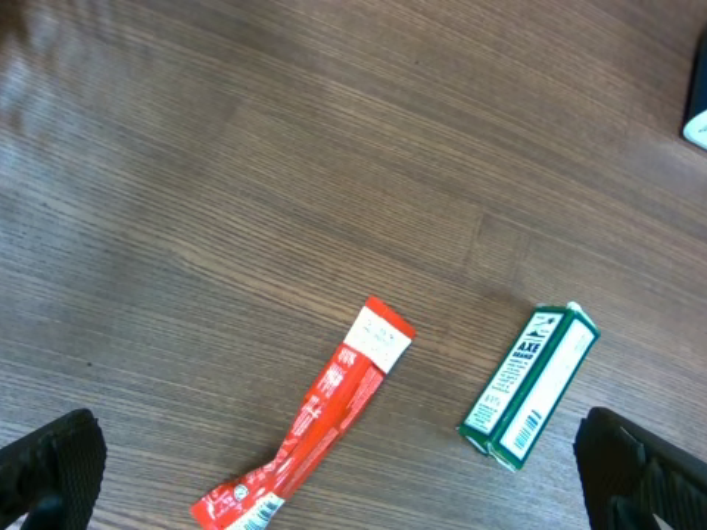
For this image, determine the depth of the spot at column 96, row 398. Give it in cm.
23.2 cm.
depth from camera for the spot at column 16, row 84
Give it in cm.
23.7 cm.
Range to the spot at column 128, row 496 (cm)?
23.1 cm.
